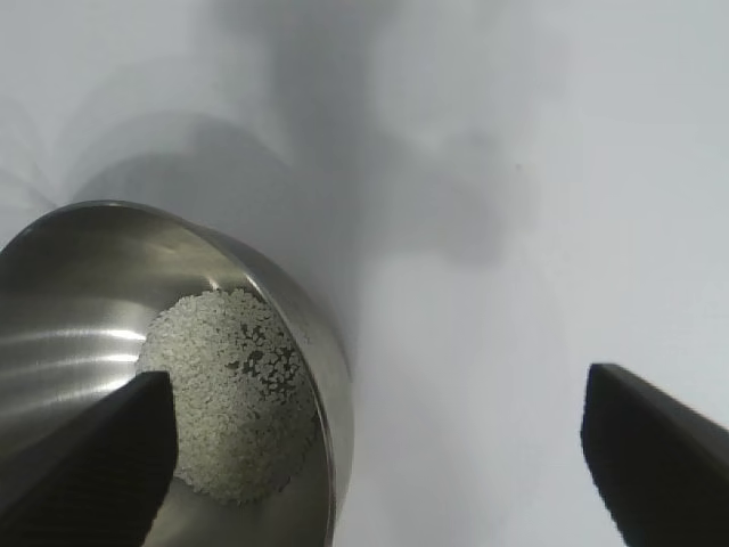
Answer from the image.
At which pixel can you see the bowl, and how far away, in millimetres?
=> (67, 342), 287 millimetres
